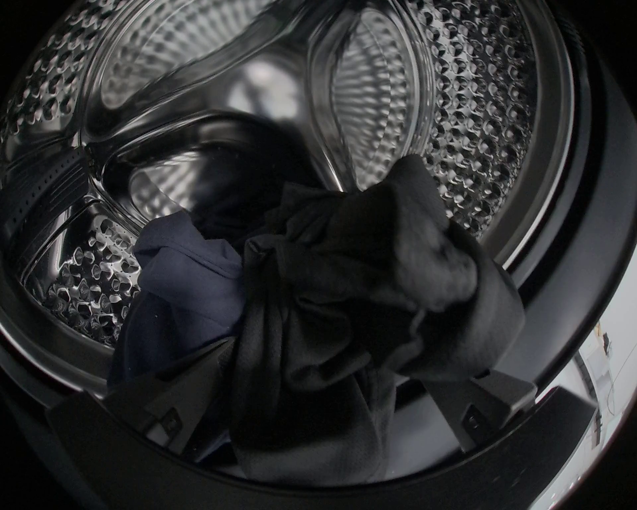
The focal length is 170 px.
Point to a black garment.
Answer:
(357,298)

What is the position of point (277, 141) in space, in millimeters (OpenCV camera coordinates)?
(-48, -130, 174)

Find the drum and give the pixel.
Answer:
(478, 101)

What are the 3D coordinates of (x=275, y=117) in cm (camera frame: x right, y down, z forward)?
(-4.7, -14.7, 15.2)

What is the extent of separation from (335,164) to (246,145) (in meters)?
0.12

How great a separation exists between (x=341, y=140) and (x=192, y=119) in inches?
7.02

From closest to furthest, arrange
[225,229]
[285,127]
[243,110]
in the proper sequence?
[243,110] → [285,127] → [225,229]

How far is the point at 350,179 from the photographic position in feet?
0.81

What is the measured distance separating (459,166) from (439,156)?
0.04 meters

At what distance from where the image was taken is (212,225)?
0.826 feet

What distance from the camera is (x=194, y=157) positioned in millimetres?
162

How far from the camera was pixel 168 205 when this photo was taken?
19.2 cm

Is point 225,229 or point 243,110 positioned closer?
point 243,110

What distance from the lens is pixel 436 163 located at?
253mm

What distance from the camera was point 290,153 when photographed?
0.19m

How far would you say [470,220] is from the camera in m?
0.22

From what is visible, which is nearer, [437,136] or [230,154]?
[230,154]

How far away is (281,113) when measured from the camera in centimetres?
15.1

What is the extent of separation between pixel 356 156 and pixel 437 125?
197mm
